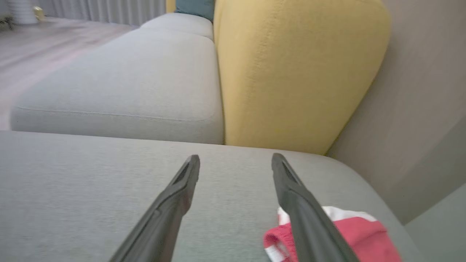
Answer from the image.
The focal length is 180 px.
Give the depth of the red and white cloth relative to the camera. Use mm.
212 millimetres from the camera.
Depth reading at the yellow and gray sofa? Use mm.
300 millimetres.
